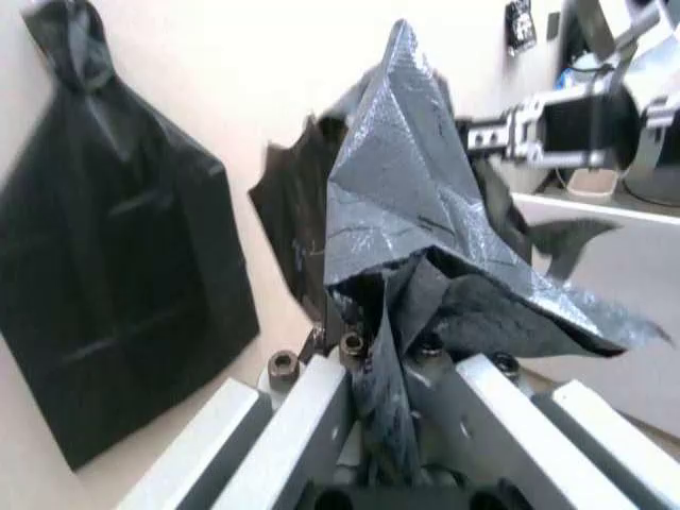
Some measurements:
The actual distance between pixel x=80, y=165 and the crinkled bag at x=414, y=202 is close to 442 mm.
Weighing pixel x=175, y=19 against the crinkled bag at x=414, y=202 for camera distance, the nearer is the crinkled bag at x=414, y=202.
Taking depth into account, pixel x=411, y=204 and pixel x=84, y=103 are 448 mm apart.
By my estimate, pixel x=64, y=84 is 385 mm from the camera.
Pixel x=87, y=65 lies at a distance from pixel x=64, y=84 of about 30 mm.
By my estimate, pixel x=411, y=204 is 108 mm from the camera.
Comparing how far pixel x=512, y=94 and pixel x=87, y=65 are from the camera, the nearer is pixel x=87, y=65.
